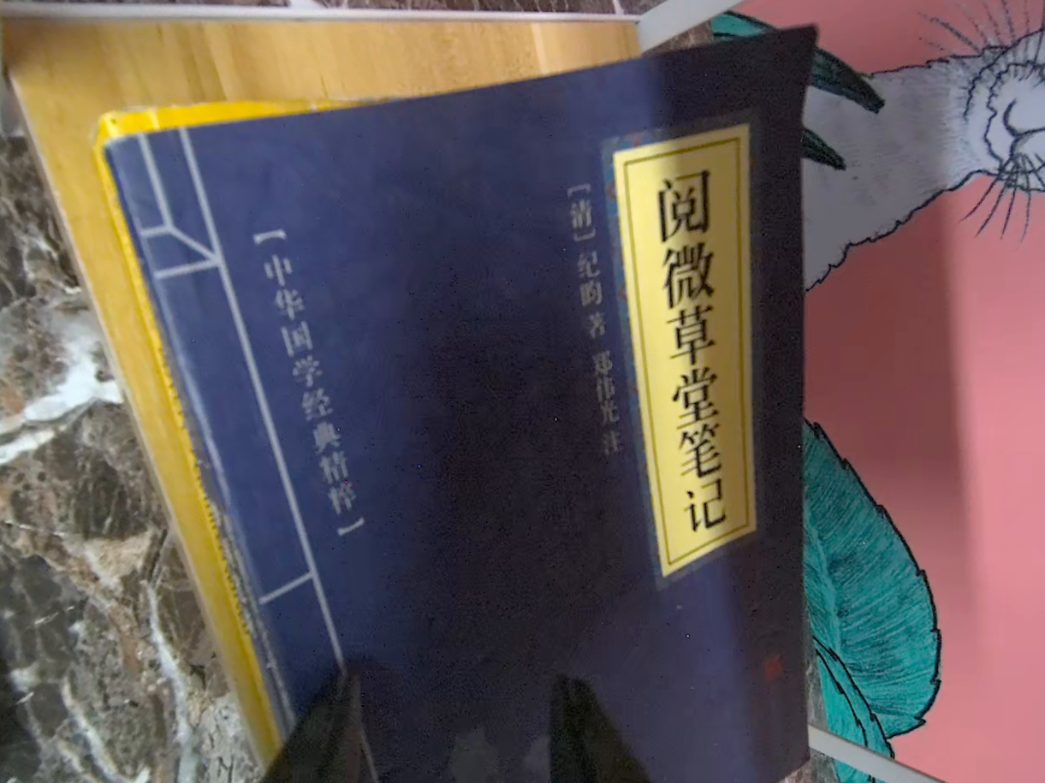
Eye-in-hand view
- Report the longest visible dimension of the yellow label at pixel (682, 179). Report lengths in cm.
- Approximately 9 cm.
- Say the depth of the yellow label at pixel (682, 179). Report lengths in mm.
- Close to 117 mm.
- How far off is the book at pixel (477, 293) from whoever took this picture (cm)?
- It's roughly 11 cm from the lens.
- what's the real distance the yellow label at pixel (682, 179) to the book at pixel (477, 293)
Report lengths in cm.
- That's roughly 5 cm.
